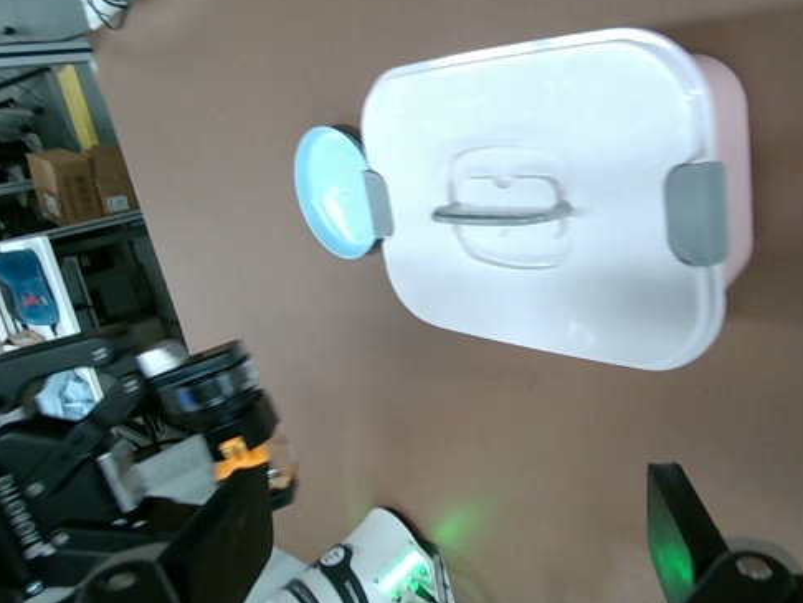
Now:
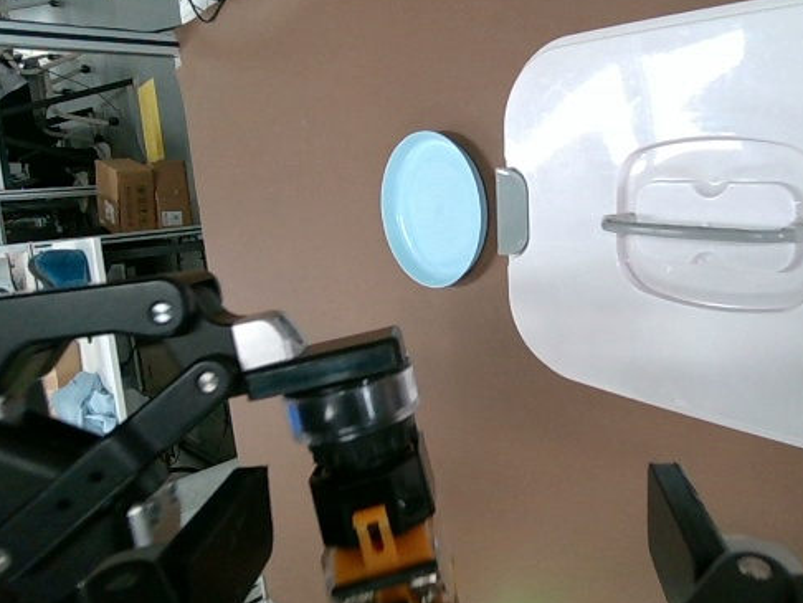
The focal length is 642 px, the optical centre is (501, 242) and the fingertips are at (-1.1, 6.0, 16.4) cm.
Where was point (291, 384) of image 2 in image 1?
[177, 380]
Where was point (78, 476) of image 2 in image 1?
[70, 442]
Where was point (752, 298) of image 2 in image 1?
[539, 258]
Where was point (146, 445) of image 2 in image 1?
[105, 421]
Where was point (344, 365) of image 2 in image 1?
[206, 366]
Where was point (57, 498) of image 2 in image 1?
[60, 454]
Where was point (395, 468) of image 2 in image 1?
[244, 416]
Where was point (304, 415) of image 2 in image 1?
[190, 395]
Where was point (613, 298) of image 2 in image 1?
[456, 265]
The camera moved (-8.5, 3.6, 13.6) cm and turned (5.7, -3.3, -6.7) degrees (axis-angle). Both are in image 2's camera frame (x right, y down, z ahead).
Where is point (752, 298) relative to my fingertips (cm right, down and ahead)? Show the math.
In image 1: (539, 258)
Lens distortion: small
With the camera's turn undone = (539, 258) rotated by (-5.7, 3.3, 6.7) degrees = (571, 329)
Disparity in x = 571 - 752 = -181 px
Pixels from centre = 571 - 501 = 70 px
Depth = (focal length · move right - pixels from centre · move ahead) / disparity = (642 · (-8.5) - 70 · 13.6) / (-181) = (-5457 - 952) / (-181) = -6409 / (-181) = 35.4 cm
Right of the camera = (x - centre x) · depth / focal length = (752 - 501) · 35.4 / 642 = 13.8 cm
Down from the camera = (y - centre y) · depth / focal length = (298 - 242) · 35.4 / 642 = 3.1 cm
Offset = (right, down, depth) - fingertips = (13.8, 3.1, 35.4) - (-1.1, 6.0, 16.4) = (14.9, -2.9, 19.0) cm
Between the fingers? no
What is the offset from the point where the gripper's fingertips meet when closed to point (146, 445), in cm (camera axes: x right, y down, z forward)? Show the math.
In image 1: (105, 421)
Lens distortion: small, but the parallax is too slight for a reliable depth
Depth ≈ 18.8 cm
Right of the camera = (x - centre x) · depth / focal length = (146 - 501) · 18.8 / 642 = -10.4 cm
Down from the camera = (y - centre y) · depth / focal length = (445 - 242) · 18.8 / 642 = 5.9 cm
Offset = (right, down, depth) - fingertips = (-10.4, 5.9, 18.8) - (-1.1, 6.0, 16.4) = (-9.3, -0.1, 2.4) cm
Between the fingers? no
